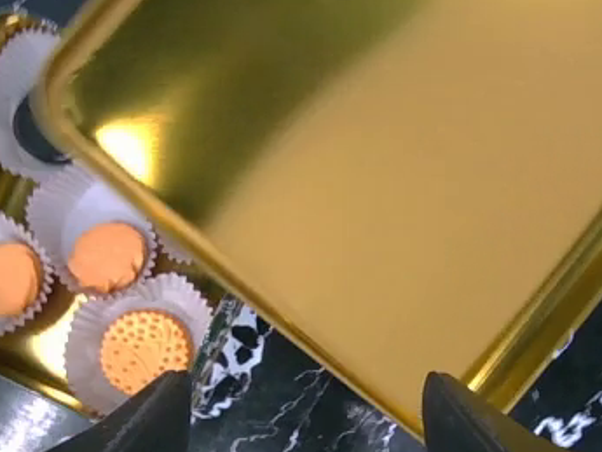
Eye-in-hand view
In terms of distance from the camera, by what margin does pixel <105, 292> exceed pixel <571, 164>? 12cm.
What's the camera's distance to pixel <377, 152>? 22cm.
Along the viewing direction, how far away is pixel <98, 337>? 36cm.
